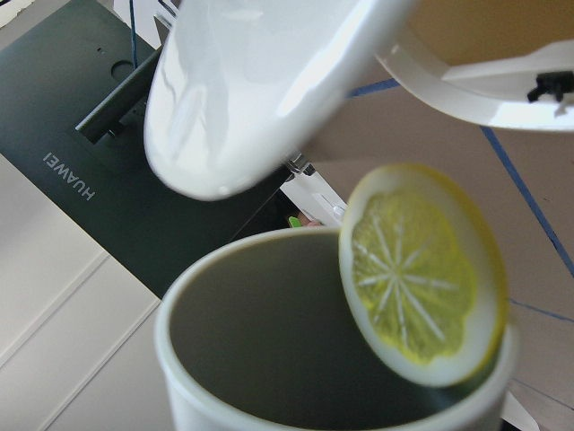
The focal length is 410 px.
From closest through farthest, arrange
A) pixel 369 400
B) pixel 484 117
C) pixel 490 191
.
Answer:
pixel 369 400 < pixel 484 117 < pixel 490 191

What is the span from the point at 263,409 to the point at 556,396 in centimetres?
93.9

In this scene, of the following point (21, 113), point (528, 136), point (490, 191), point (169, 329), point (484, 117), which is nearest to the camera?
point (169, 329)

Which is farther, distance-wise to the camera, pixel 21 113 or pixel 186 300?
pixel 21 113

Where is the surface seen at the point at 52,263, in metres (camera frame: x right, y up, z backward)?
(-1.356, -0.284, -2.384)

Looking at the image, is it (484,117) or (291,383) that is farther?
(484,117)

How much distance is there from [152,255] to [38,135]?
0.283 metres

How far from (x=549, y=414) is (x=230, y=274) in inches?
45.27

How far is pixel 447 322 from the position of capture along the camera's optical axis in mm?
105

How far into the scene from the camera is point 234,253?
13.5 cm

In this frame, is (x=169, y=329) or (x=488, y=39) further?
(x=488, y=39)

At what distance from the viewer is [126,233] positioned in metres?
0.696

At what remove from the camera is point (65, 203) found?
2.262 feet

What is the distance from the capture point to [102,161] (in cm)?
70.9

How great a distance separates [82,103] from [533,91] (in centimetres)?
74.2

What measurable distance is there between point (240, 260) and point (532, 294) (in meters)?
0.550

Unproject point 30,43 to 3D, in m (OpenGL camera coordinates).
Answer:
(-0.457, 0.302, -0.731)

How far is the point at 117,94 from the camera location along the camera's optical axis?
656mm

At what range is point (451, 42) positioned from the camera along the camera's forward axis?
0.563ft

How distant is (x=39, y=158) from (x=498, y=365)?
0.769m

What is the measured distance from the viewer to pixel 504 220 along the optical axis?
1.529 feet

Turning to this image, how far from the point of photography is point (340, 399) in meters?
0.141

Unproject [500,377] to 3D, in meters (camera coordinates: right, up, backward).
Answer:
(0.050, -0.039, -0.098)
